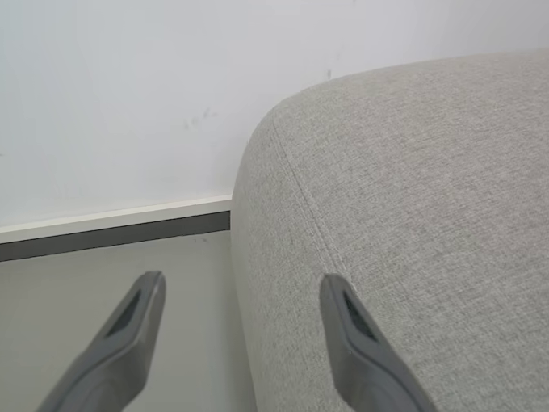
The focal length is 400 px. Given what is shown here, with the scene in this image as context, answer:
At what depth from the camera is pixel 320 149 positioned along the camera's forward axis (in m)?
0.26

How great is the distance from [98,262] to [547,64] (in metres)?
0.63

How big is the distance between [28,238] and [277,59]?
48.3 centimetres

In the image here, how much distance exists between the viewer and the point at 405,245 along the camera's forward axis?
181mm

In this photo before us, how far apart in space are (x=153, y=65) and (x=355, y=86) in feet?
1.05

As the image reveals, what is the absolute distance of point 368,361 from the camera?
7.6 centimetres

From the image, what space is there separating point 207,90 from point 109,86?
0.429 ft

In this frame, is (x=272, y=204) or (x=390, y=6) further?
(x=390, y=6)

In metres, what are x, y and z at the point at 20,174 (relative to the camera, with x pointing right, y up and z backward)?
(-0.380, 0.049, -0.573)

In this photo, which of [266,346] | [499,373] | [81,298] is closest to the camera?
[499,373]

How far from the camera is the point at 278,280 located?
0.22 metres

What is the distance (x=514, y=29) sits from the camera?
60.1 cm

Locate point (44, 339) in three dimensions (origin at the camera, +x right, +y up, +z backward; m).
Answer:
(-0.330, -0.189, -0.521)

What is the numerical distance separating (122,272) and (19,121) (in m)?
0.26

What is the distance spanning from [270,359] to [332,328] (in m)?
0.14

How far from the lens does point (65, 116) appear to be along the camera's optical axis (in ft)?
1.78

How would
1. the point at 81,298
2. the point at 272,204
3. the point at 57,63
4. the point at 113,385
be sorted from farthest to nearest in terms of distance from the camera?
1. the point at 81,298
2. the point at 57,63
3. the point at 272,204
4. the point at 113,385

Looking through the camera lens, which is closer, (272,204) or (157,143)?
(272,204)

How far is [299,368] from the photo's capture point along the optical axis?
0.594 ft

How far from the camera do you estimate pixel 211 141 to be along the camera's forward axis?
0.61 meters

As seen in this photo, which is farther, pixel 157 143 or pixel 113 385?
pixel 157 143

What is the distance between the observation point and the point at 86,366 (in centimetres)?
7.1

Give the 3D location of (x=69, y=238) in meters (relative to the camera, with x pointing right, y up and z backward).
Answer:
(-0.349, -0.054, -0.647)
